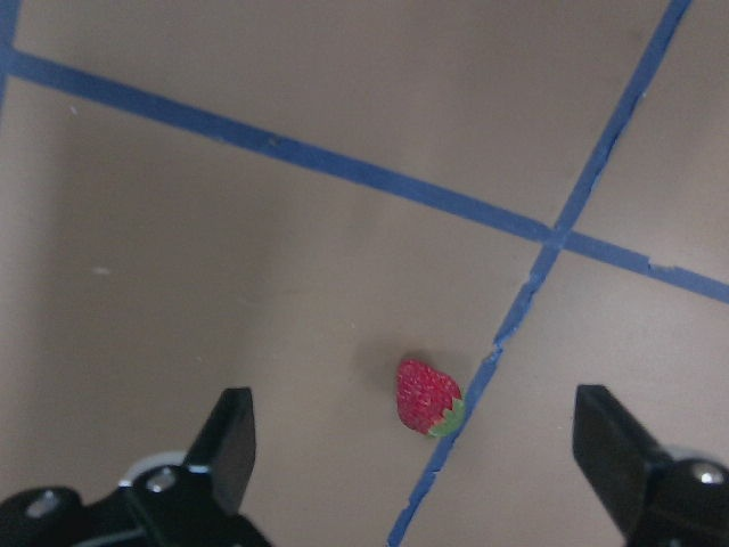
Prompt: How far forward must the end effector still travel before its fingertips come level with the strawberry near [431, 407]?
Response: 8.2 cm

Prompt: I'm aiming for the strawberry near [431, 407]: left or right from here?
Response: right

